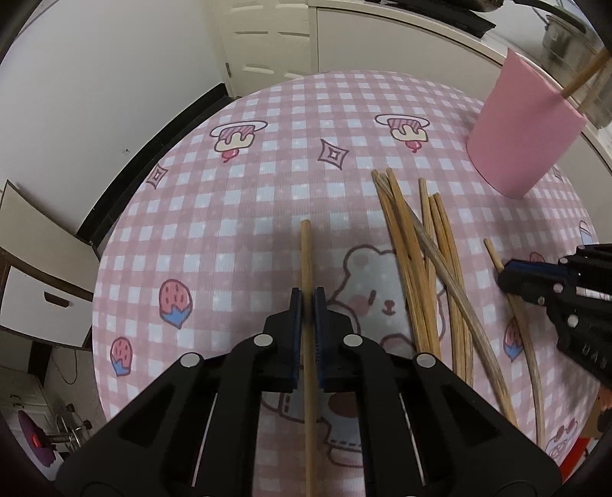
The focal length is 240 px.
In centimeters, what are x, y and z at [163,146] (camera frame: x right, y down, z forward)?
(-91.4, -56.1, 121.7)

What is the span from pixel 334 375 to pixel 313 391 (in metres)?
0.054

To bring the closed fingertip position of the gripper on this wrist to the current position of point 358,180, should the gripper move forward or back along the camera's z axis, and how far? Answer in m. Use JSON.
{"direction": "forward", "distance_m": 0.031}

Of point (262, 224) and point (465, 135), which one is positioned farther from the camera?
point (465, 135)

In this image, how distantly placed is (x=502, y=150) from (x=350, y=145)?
12.9cm

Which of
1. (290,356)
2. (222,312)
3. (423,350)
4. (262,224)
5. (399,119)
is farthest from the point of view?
(399,119)

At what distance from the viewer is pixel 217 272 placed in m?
0.138

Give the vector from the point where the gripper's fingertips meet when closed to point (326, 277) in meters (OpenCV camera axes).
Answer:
(0.011, -0.011, 0.003)

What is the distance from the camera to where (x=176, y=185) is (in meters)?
0.170

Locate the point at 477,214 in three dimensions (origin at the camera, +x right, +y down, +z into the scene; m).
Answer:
(0.129, -0.016, 0.146)

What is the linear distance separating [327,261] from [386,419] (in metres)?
0.100

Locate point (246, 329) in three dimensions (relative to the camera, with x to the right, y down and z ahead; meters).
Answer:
(-0.034, 0.052, 0.123)

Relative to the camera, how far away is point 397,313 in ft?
0.401

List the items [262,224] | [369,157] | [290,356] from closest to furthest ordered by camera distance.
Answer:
[290,356] < [262,224] < [369,157]

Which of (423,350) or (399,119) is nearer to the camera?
(423,350)

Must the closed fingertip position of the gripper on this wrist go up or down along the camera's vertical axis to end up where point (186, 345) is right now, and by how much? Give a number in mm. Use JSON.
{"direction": "down", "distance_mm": 31}

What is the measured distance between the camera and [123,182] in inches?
42.32

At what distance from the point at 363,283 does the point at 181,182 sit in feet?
0.517

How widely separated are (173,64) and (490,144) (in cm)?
151.7

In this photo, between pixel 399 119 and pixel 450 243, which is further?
pixel 399 119

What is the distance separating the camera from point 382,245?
0.140 metres

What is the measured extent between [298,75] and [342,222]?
3.955 feet

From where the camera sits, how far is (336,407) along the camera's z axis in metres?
0.102

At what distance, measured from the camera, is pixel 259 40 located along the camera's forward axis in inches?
35.72

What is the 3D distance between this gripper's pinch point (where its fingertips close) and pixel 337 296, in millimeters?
17

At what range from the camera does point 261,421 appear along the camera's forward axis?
9.9cm

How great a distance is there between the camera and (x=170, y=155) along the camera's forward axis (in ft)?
0.614
